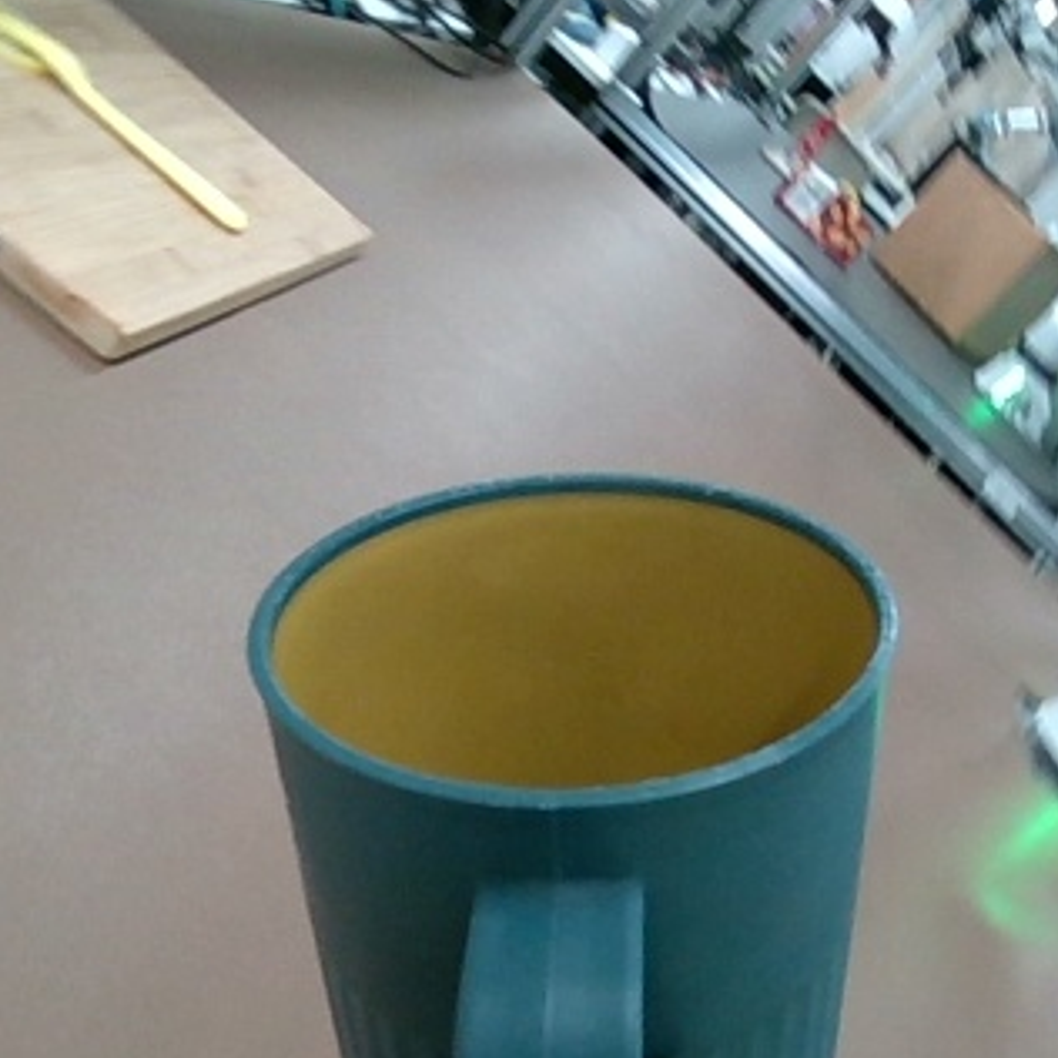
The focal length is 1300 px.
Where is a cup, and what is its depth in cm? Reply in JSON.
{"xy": [574, 708], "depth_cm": 21.2}
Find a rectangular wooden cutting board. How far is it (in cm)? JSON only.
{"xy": [118, 259], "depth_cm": 58.5}
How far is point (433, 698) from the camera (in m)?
0.200
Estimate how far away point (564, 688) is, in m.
0.210
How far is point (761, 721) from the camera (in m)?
0.201
